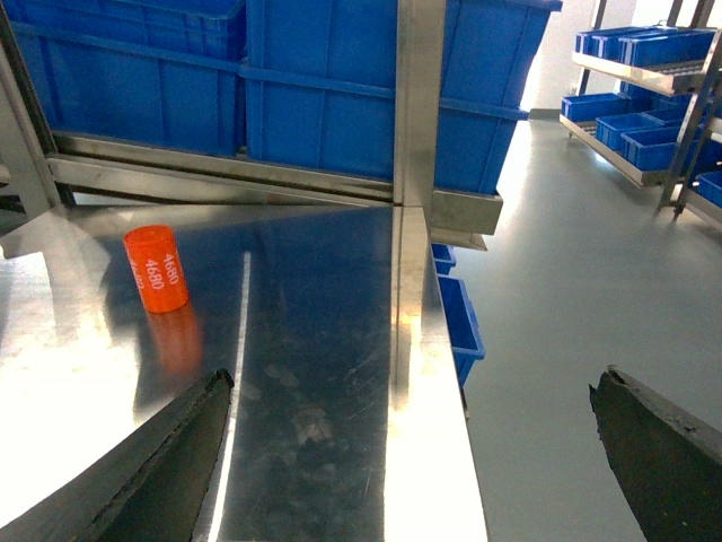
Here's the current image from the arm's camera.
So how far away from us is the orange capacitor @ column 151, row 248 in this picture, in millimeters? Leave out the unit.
447

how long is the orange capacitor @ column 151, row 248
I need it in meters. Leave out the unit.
0.093

